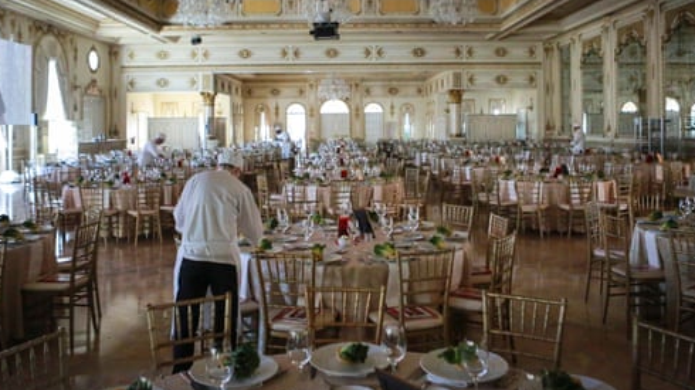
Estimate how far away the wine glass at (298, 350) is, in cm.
213.3
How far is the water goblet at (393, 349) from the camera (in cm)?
208.6
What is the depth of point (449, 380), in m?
2.10
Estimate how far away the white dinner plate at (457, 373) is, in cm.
218.6
